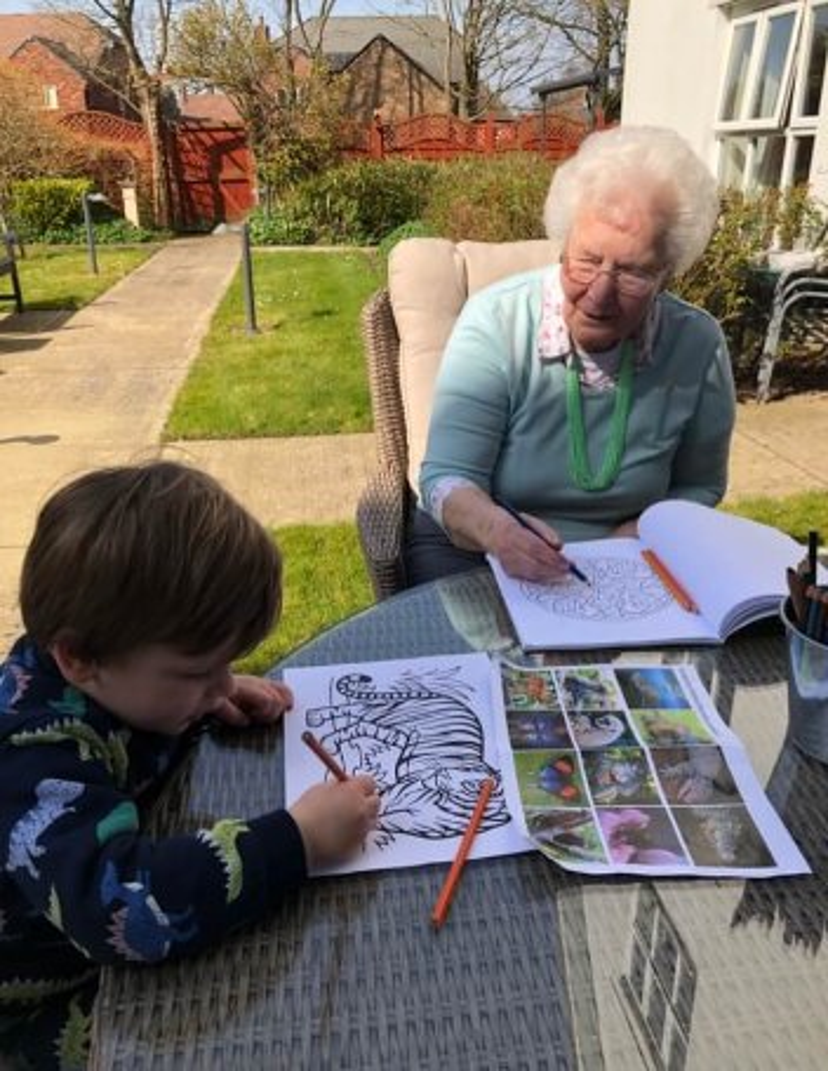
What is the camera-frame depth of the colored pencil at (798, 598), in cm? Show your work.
Opposite edges: (799, 563), (802, 627)
Physical size parallel to the image plane ≈ 7.5 cm
Size in the image = √((802 - 799)² + (627 - 563)²) = 64 px
Focal length ≈ 960 px
Depth = focal length × physical size / size in the image = 960 × 7.5 / 64 = 112.5 cm
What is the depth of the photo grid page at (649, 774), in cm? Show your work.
Opposite edges: (501, 665), (772, 865)
Physical size parallel to the image plane ≈ 37.1 cm
Size in the image = √((772 - 501)² + (865 - 665)²) = 337 px
Depth = focal length × physical size / size in the image = 960 × 37.1 / 337 = 105.7 cm
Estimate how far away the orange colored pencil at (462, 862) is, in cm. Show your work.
Opposite edges: (491, 777), (434, 928)
Physical size parallel to the image plane ≈ 15.6 cm
Size in the image = √((491 - 434)² + (928 - 777)²) = 161 px
Depth = focal length × physical size / size in the image = 960 × 15.6 / 161 = 93.0 cm
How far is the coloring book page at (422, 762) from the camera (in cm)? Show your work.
Opposite edges: (284, 762), (505, 762)
Physical size parallel to the image plane ≈ 25.9 cm
Size in the image = 505 - 284 = 221 px
Depth = focal length × physical size / size in the image = 960 × 25.9 / 221 = 112.5 cm
